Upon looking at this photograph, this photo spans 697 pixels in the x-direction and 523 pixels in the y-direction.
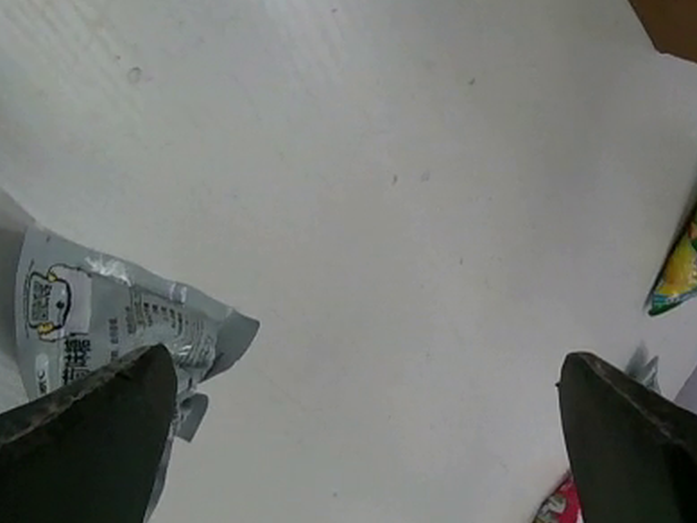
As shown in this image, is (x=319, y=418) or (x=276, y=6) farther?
(x=319, y=418)

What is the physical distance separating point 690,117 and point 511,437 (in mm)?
264

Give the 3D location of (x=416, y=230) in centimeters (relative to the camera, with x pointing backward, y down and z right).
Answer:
(-31.9, -1.4, 3.1)

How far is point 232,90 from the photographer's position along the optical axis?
8.74 inches

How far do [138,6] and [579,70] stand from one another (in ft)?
0.798

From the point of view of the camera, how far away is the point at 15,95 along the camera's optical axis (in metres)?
0.180

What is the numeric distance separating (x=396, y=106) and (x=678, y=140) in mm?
304

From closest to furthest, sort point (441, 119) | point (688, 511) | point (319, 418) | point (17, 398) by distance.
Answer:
1. point (688, 511)
2. point (17, 398)
3. point (441, 119)
4. point (319, 418)

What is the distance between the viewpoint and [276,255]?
10.43 inches

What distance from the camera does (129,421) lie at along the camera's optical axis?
126mm

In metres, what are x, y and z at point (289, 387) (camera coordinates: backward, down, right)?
(-0.303, 0.054, -0.025)

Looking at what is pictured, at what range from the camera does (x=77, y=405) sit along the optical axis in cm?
10.7

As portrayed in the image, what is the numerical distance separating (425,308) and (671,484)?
0.269 m

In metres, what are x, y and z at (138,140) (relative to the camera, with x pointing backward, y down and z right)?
(-0.208, -0.035, -0.060)

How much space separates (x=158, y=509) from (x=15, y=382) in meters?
0.094

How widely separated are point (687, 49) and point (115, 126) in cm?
32.5

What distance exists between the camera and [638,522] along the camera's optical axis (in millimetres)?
95

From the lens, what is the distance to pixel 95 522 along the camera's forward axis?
0.112 m

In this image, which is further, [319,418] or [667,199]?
[667,199]

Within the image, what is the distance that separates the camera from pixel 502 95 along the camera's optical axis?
32.2 cm

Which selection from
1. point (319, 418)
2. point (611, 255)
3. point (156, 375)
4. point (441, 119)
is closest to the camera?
point (156, 375)

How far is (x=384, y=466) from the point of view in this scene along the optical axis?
392 millimetres

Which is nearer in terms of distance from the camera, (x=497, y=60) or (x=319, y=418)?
(x=497, y=60)
